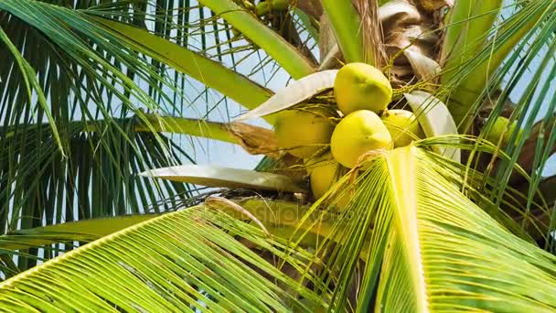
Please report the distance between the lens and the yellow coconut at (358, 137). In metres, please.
That's 3.666 m.
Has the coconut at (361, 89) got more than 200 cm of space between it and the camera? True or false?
true
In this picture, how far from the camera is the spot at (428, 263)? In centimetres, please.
It's roughly 286.3 cm from the lens.
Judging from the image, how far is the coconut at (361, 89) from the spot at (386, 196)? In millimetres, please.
It's about 671 mm.
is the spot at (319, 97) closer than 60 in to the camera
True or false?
false
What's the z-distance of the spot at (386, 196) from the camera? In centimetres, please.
The depth is 322.6 cm.
